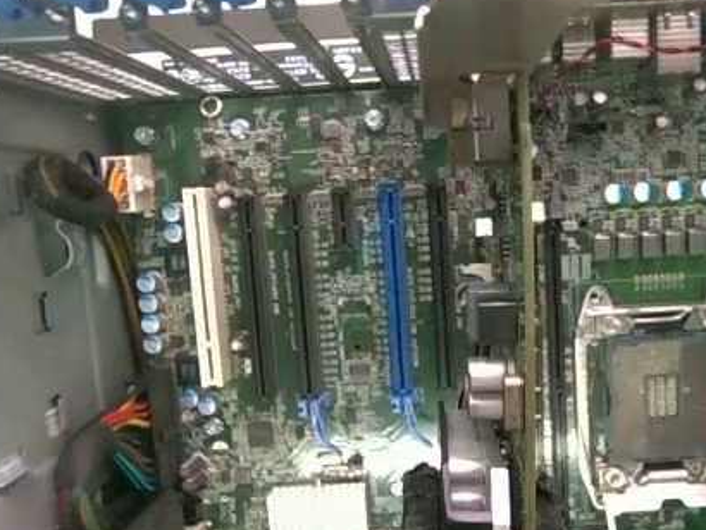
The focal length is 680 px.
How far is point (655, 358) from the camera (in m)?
0.30
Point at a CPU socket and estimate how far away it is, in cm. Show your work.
Location: (660, 400)
Endpoints: (657, 306), (666, 500)
Apparent size = sqrt((666 - 657)^2 + (500 - 306)^2) = 194 px
Real size ≈ 8.7 cm
Distance from the camera = focal length * real size / apparent size = 680 * 8.7 / 194 = 30.5 cm
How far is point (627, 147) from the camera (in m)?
0.29
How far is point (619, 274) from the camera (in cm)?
29.9
